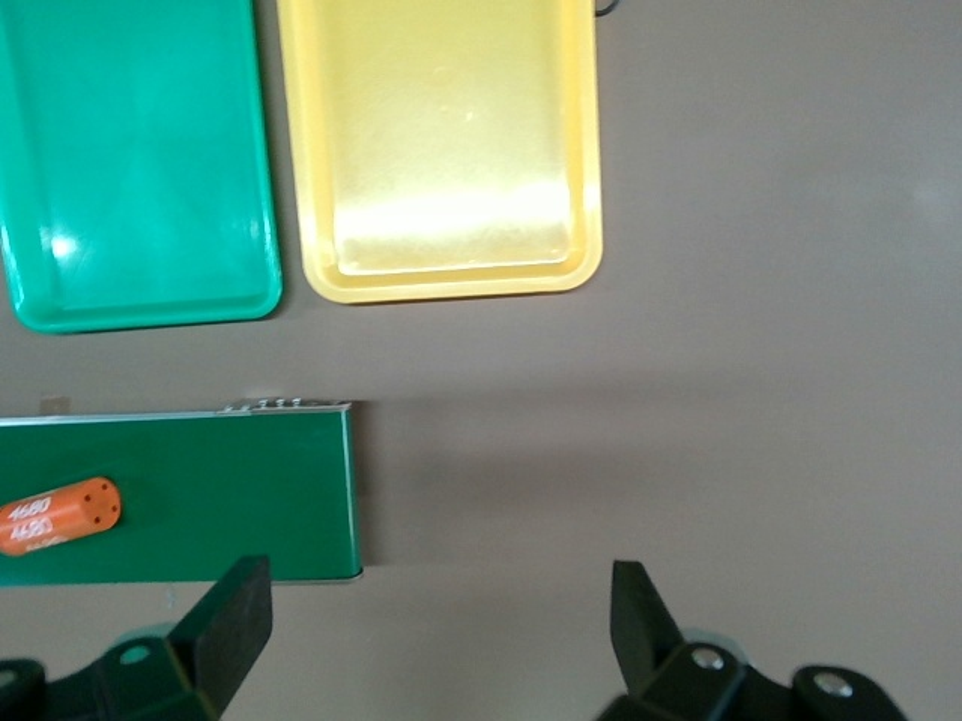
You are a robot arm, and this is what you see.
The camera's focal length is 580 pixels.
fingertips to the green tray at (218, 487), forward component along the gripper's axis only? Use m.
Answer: For the fingertips to be even with the green tray at (218, 487), the arm must advance 0.333 m.
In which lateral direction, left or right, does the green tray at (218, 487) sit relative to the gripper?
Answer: Horizontally, the green tray at (218, 487) is offset from the gripper to the left.
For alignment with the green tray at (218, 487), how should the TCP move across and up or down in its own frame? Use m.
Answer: Aligning the claw with the green tray at (218, 487) in the end effector's frame takes 0.217 m to the left and 0.088 m down.
